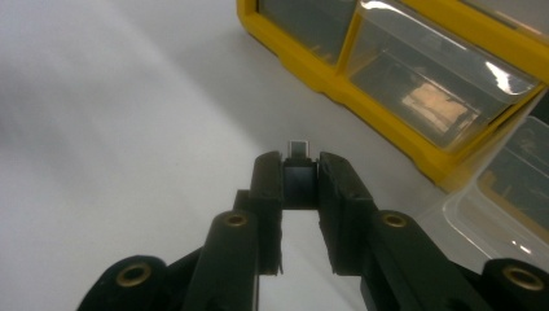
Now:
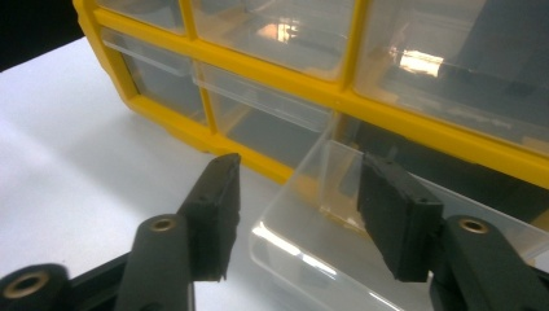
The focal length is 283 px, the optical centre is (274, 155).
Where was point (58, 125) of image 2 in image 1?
[166, 25]
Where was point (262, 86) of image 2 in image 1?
[450, 34]
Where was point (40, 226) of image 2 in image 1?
[153, 124]
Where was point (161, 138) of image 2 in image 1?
[271, 65]
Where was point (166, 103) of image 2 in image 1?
[288, 28]
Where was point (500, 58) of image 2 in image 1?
out of view
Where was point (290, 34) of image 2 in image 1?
out of view
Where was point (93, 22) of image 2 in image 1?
out of view
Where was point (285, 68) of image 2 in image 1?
[496, 18]
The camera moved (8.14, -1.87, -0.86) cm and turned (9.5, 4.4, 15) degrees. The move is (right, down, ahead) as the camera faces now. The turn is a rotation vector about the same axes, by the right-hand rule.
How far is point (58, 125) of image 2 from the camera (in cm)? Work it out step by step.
Match in image 1: (166, 25)
Lens distortion: small
Corrected for the turn = (166, 25) rotated by (-9.5, -4.4, -15) degrees = (123, 108)
Shift in x = 123 − 58 = 65 px
Pixels from centre = 123 − 274 = -151 px
Depth = (focal length × move right − pixels from centre × move ahead) / shift = (283 × 8.14 − (-151) × (-0.86)) / 65 = (2303.62 − 129.86) / 65 = 2173.76 / 65 = 33.4 cm
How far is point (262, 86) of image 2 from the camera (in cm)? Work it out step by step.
Match in image 1: (450, 34)
Lens distortion: small
Corrected for the turn = (450, 34) rotated by (-9.5, -4.4, -15) degrees = (384, 55)
Shift in x = 384 − 262 = 122 px
Pixels from centre = 384 − 274 = 110 px
Depth = (focal length × move right − pixels from centre × move ahead) / shift = (283 × 8.14 − 110 × (-0.86)) / 122 = (2303.62 − (-94.6)) / 122 = 2398.22 / 122 = 19.7 cm
